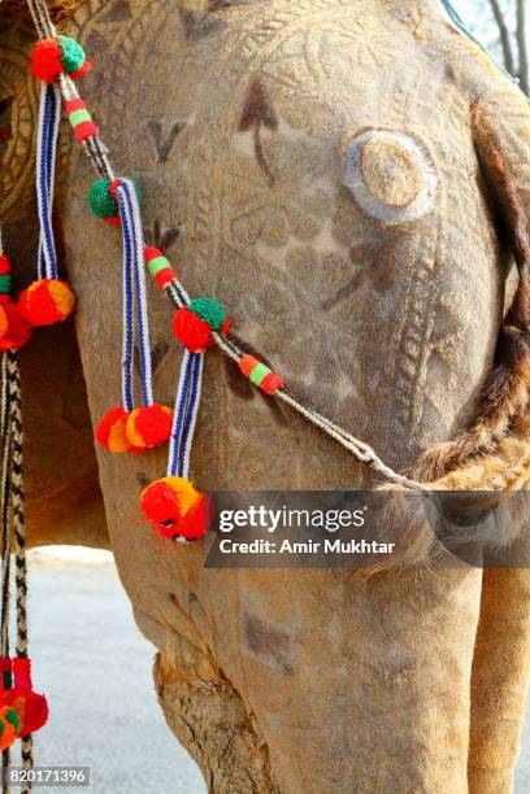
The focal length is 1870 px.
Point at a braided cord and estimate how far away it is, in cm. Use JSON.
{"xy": [18, 537], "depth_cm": 244.4}
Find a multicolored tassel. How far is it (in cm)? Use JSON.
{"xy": [148, 413], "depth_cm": 220.4}
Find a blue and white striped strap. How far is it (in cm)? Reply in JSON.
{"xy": [131, 293], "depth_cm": 224.0}
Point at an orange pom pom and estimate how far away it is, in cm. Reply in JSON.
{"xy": [177, 509], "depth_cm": 216.4}
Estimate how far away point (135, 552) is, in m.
2.307
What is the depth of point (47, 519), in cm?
276.7
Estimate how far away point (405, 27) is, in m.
2.276
